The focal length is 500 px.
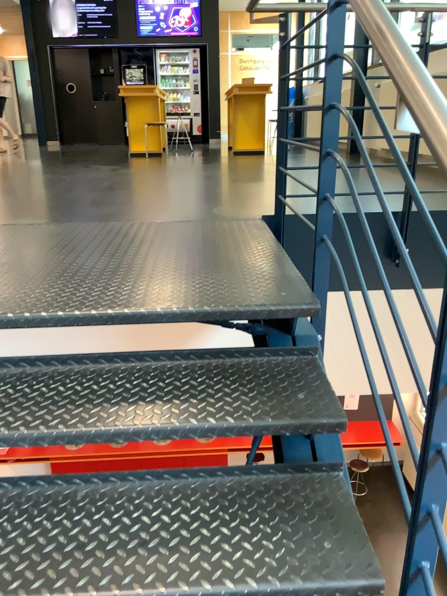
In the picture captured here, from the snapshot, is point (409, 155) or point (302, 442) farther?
point (409, 155)

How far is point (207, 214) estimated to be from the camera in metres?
2.78

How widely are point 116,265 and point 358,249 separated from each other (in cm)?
102

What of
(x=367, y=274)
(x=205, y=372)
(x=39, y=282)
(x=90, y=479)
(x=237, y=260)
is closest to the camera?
(x=90, y=479)

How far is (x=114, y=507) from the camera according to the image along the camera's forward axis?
1142 mm

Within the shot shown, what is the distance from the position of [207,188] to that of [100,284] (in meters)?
2.21

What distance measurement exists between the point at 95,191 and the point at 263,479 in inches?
112

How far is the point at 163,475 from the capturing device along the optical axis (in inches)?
47.8

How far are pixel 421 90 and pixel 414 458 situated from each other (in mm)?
677

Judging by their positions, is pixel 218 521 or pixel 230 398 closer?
pixel 218 521

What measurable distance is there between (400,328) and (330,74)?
835mm

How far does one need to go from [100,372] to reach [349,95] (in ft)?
3.38

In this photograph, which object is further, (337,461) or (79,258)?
(79,258)

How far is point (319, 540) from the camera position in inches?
41.3

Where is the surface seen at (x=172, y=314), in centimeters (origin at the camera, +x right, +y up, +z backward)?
(-14, -6, -136)

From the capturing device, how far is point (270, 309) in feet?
4.65

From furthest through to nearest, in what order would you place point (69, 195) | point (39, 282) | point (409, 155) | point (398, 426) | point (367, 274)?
point (69, 195) → point (367, 274) → point (409, 155) → point (39, 282) → point (398, 426)

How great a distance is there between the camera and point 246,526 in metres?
1.09

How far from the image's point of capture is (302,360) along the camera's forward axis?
143 centimetres

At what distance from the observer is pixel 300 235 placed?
8.91 ft

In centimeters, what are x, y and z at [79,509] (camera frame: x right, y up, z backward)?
(-33, -50, -113)

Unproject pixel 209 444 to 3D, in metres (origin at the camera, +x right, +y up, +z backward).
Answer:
(-0.03, -0.37, -1.21)

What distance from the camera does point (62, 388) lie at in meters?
1.33
